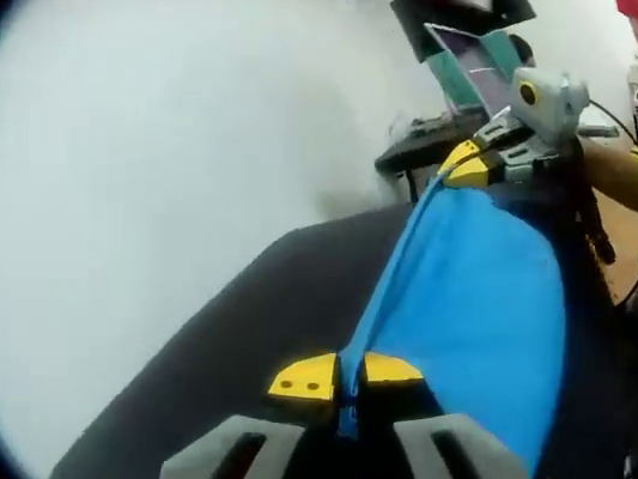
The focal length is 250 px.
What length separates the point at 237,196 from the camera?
65.9 cm

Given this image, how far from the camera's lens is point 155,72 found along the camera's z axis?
46.0 centimetres

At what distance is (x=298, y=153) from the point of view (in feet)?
2.748

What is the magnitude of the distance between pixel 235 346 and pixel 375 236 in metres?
0.301

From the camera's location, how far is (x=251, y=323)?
37.6 cm

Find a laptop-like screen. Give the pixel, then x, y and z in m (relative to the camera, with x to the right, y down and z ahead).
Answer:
(471, 65), at (0.294, -0.354, 0.348)

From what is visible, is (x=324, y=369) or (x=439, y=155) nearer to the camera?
(x=324, y=369)

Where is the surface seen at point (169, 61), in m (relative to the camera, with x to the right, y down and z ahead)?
(-0.436, -0.494, 0.486)

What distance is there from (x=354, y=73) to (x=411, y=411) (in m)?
1.457

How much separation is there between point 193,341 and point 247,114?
63.7 centimetres

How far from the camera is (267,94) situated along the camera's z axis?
2.452ft

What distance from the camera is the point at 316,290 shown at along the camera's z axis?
1.238ft

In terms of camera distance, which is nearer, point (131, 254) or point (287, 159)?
point (131, 254)

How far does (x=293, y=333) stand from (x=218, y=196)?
1.472 ft

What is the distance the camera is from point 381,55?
4.659 ft

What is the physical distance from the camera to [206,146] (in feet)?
1.942

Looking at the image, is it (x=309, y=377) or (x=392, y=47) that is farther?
(x=392, y=47)

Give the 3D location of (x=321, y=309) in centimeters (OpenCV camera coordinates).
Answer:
(0.2, 9.2, 32.6)
